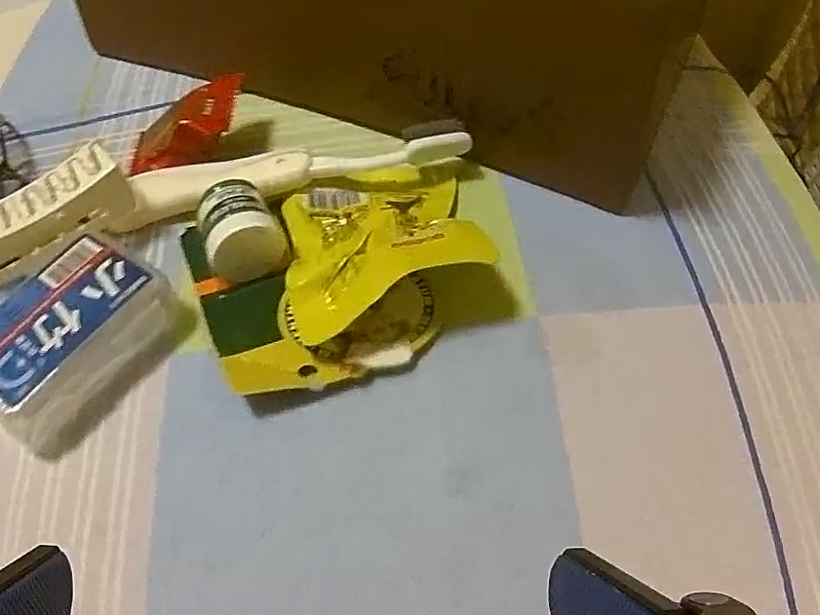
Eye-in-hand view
How long would the red candy wrapper be if I held it up to a ruler?
~0.057 m.

